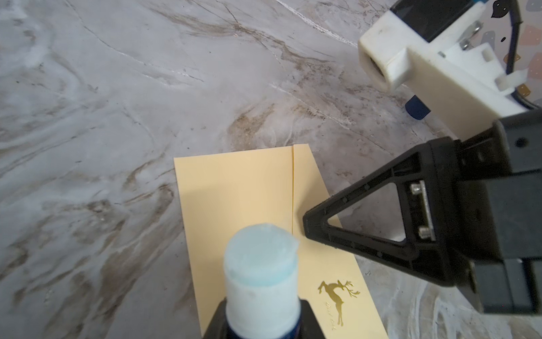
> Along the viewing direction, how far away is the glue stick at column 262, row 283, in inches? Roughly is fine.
Somewhere near 2 in.
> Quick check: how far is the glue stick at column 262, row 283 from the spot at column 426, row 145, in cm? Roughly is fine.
Roughly 10 cm.
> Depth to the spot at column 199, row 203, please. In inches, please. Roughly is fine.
Depth: 6 in.
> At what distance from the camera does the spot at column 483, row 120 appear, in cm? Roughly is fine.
Looks like 11 cm.
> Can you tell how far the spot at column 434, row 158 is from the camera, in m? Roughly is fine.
About 0.11 m.
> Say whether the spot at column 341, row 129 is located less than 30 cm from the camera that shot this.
yes
